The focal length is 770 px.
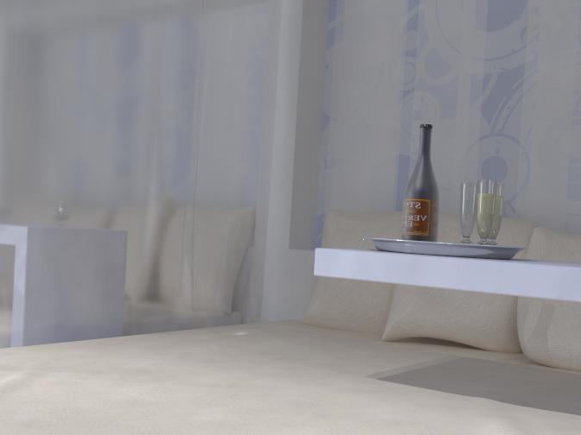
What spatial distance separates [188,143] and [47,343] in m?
0.95

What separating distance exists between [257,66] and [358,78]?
0.46 m

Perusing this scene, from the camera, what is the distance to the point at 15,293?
2.40 m

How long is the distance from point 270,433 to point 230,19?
6.95 ft

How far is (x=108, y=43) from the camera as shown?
268 cm

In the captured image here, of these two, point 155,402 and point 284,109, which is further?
point 284,109

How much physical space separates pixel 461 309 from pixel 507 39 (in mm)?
1117

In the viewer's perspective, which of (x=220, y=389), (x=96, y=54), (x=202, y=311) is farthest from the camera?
(x=202, y=311)

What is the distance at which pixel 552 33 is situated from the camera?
2930mm

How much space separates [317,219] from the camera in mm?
3549

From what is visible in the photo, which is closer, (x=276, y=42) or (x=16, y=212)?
(x=16, y=212)

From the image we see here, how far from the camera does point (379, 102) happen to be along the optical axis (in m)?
3.38

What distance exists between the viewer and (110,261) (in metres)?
2.72

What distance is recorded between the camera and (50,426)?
1.42 m

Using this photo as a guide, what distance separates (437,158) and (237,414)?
1.90 m

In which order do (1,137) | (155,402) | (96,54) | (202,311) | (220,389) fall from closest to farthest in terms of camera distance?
(155,402) → (220,389) → (1,137) → (96,54) → (202,311)

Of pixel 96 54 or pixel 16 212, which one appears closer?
pixel 16 212

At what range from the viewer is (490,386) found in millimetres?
2024

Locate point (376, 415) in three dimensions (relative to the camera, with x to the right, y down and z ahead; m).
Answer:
(0.18, 0.42, 1.59)

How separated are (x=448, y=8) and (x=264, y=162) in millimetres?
1006

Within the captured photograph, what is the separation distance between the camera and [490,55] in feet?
10.1

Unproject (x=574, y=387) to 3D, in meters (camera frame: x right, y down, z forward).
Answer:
(0.78, 0.47, 2.06)

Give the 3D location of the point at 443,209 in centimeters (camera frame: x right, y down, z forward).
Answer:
(64, -3, 317)
